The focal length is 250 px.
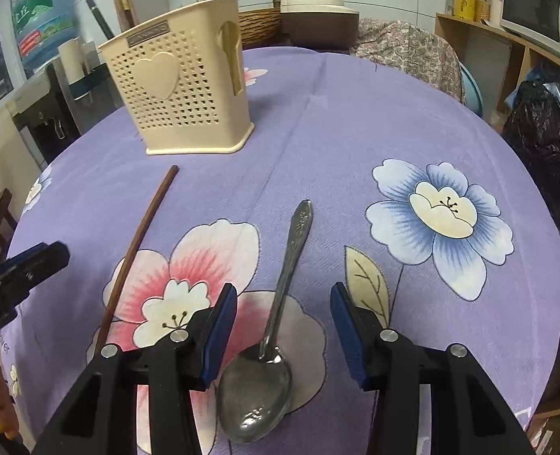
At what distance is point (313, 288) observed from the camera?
0.471 ft

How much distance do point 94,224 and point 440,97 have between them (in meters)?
0.514

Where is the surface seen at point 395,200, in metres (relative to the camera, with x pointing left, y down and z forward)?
(-0.091, -0.021, 0.180)

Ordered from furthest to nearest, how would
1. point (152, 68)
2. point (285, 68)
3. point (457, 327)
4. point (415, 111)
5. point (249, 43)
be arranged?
point (249, 43) → point (285, 68) → point (415, 111) → point (152, 68) → point (457, 327)

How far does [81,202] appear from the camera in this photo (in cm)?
22.6

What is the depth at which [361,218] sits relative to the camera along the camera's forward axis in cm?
17.2

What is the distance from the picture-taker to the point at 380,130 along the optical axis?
245mm

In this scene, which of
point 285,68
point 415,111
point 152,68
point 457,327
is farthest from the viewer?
point 285,68

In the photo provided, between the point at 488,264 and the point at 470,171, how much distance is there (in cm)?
11.2

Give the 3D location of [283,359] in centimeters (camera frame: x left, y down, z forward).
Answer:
(-0.2, 6.9, 11.7)

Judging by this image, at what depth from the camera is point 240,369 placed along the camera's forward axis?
0.348 feet

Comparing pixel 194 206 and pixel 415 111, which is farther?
pixel 415 111

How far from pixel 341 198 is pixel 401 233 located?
5.4 cm

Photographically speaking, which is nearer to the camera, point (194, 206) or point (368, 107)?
point (194, 206)

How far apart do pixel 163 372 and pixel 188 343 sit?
16 mm

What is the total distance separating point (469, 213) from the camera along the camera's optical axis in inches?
6.41

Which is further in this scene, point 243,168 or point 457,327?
point 243,168

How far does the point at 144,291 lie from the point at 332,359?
0.428 ft

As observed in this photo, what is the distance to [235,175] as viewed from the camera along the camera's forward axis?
0.708 feet

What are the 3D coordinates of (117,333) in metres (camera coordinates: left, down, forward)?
(0.112, 0.073, 0.131)

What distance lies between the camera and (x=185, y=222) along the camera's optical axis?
7.34 inches

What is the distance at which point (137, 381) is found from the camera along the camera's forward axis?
62mm

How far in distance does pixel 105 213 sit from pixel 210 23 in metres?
0.202
